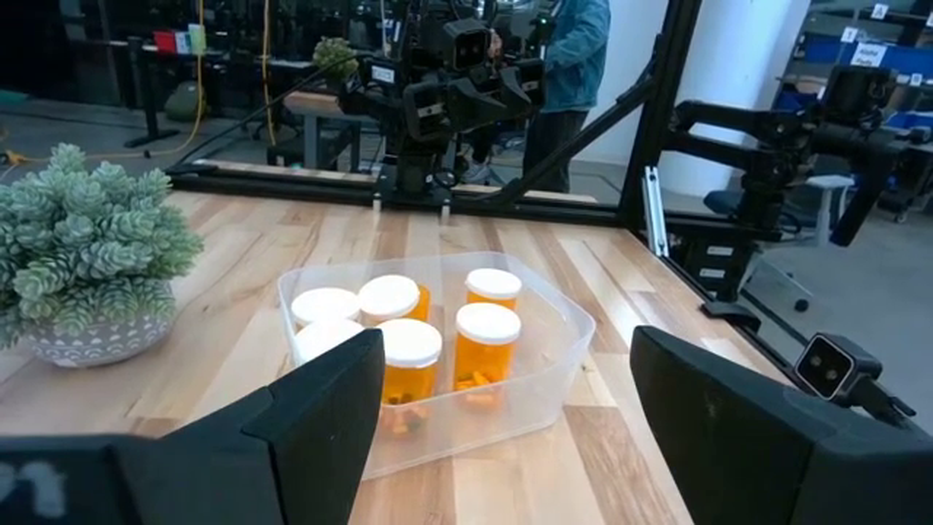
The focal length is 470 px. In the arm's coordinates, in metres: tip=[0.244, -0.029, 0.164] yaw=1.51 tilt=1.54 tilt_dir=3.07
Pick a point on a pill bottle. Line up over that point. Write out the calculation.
Pill bottle: at (493, 285)
Going straight down, the gripper lands: below the image
Offset right in the image ≈ 0.022 m
Offset up in the image ≈ 0.266 m
Image right, in the arm's axes = (cos(yaw), sin(yaw)) = (cos(1.51), sin(1.51)) = (0.061, 0.998)
Image up, in the arm's axes = (-sin(yaw), cos(yaw)) = (-0.998, 0.061)
Move = offset right × image right + offset up × image up = 0.022 × (0.061, 0.998) + 0.266 × (-0.998, 0.061) = (-0.264, 0.038) m
New position = tip + move = (0.244, -0.029) + (-0.264, 0.038) = (-0.020, 0.009) m
Length of the move = √((-0.264)² + 0.038²) = 0.267 m
Lined up before the move (within 0.02 m)? 0.267 ≥ 0.02, so no
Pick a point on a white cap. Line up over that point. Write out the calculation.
White cap: at (413, 343)
Going straight down, the gripper lands: below the image
Offset right in the image ≈ -0.034 m
Offset up in the image ≈ 0.175 m
Image right, in the arm's axes = (cos(yaw), sin(yaw)) = (cos(1.51), sin(1.51)) = (0.061, 0.998)
Image up, in the arm's axes = (-sin(yaw), cos(yaw)) = (-0.998, 0.061)
Move = offset right × image right + offset up × image up = -0.034 × (0.061, 0.998) + 0.175 × (-0.998, 0.061) = (-0.177, -0.023) m
New position = tip + move = (0.244, -0.029) + (-0.177, -0.023) = (0.067, -0.052) m
Length of the move = √((-0.177)² + (-0.023)²) = 0.178 m
Lined up before the move (within 0.02 m)? 0.178 ≥ 0.02, so no
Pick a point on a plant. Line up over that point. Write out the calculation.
Plant: at (98, 242)
Going straight down, the gripper lands: below the image
Offset right in the image ≈ -0.238 m
Offset up in the image ≈ 0.184 m
Image right, in the arm's axes = (cos(yaw), sin(yaw)) = (cos(1.51), sin(1.51)) = (0.061, 0.998)
Image up, in the arm's axes = (-sin(yaw), cos(yaw)) = (-0.998, 0.061)
Move = offset right × image right + offset up × image up = -0.238 × (0.061, 0.998) + 0.184 × (-0.998, 0.061) = (-0.198, -0.226) m
New position = tip + move = (0.244, -0.029) + (-0.198, -0.226) = (0.046, -0.255) m
Length of the move = √((-0.198)² + (-0.226)²) = 0.300 m
Lined up before the move (within 0.02 m)? 0.300 ≥ 0.02, so no
